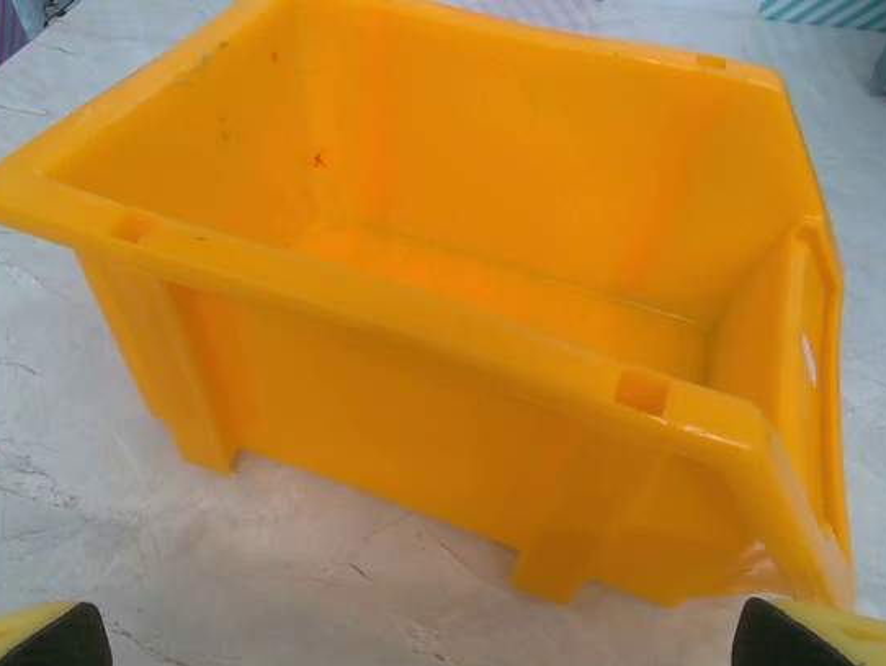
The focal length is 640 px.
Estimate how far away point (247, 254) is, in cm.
10.6
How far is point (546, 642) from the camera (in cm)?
14.7
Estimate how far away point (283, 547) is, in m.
0.16
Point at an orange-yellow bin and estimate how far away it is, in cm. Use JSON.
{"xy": [442, 279], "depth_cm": 21.7}
